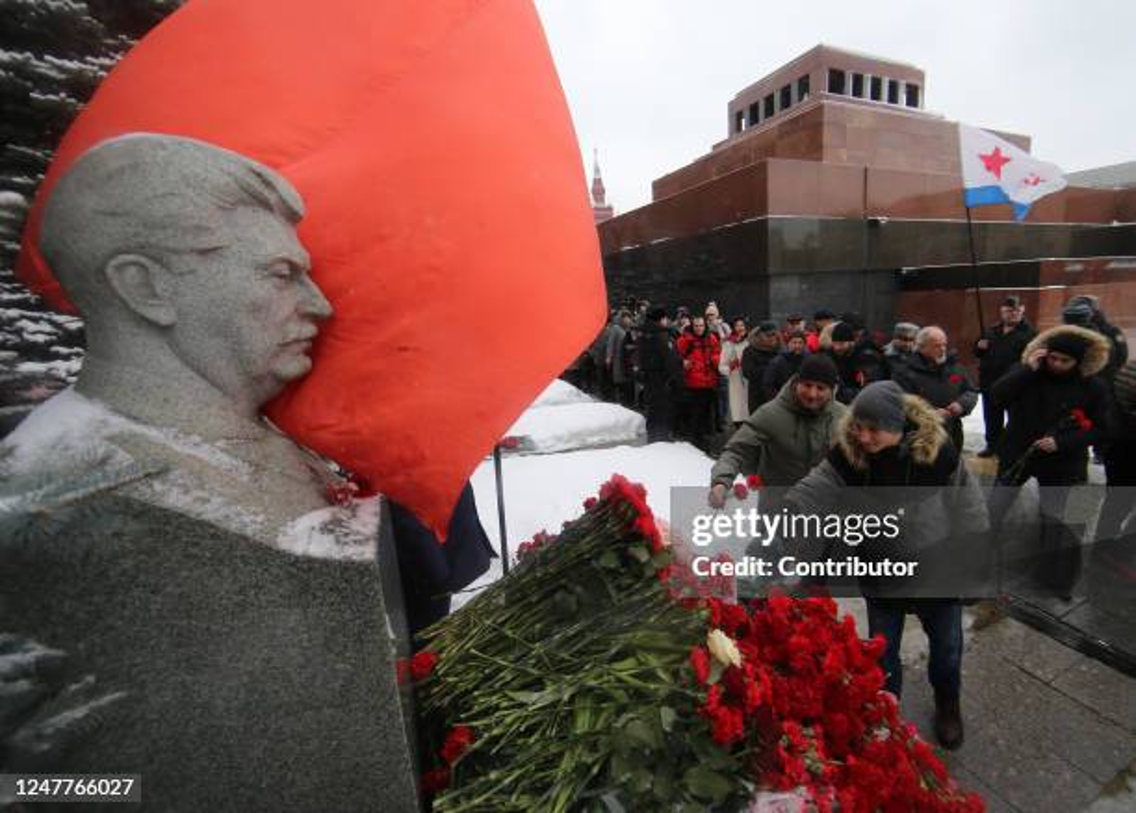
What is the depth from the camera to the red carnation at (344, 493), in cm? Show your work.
Edges: (325, 491), (360, 491)
True size parallel to the image plane ≈ 7.6 cm
Size in pixels = 360 − 325 = 35 px
Focal length ≈ 570 px
Depth = focal length × true size / size in pixels = 570 × 7.6 / 35 = 123.8 cm
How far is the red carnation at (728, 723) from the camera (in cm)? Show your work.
Edges: (725, 706), (725, 745)
True size parallel to the image plane ≈ 7.1 cm
Size in pixels = 745 − 706 = 39 px
Depth = focal length × true size / size in pixels = 570 × 7.1 / 39 = 103.8 cm
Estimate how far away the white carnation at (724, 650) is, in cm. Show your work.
Edges: (707, 635), (741, 665)
True size parallel to the image plane ≈ 9.1 cm
Size in pixels = √((741 − 707)² + (665 − 635)²) = 45 px
Depth = focal length × true size / size in pixels = 570 × 9.1 / 45 = 115.3 cm
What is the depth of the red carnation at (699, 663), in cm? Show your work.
Edges: (696, 647), (704, 684)
True size parallel to the image plane ≈ 7.4 cm
Size in pixels = √((704 − 696)² + (684 − 647)²) = 38 px
Depth = focal length × true size / size in pixels = 570 × 7.4 / 38 = 111.0 cm
